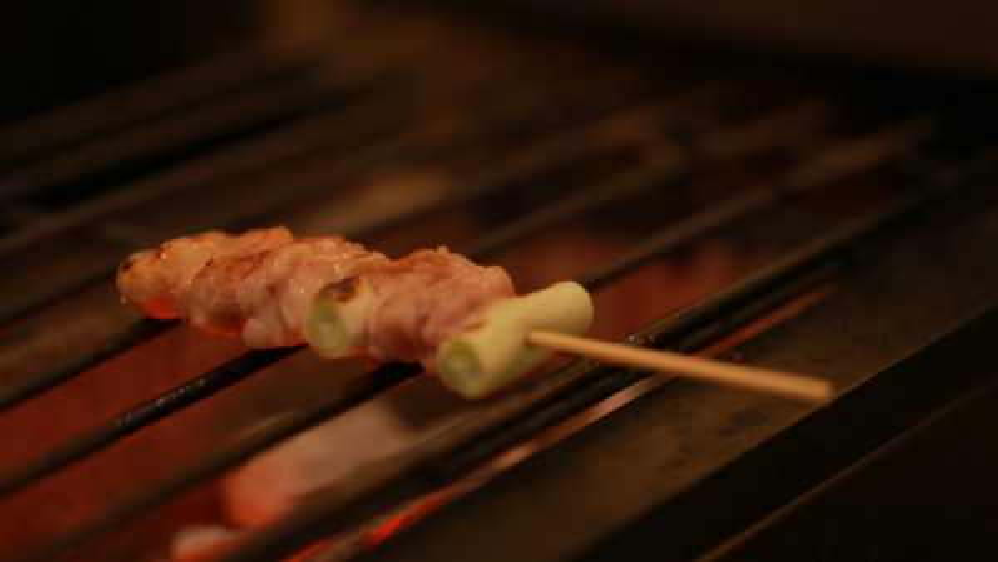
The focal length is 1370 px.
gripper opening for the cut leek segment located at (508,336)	0.013 m
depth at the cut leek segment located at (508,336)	0.249 m
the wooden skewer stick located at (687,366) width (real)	0.003 m
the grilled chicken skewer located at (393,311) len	0.138 m
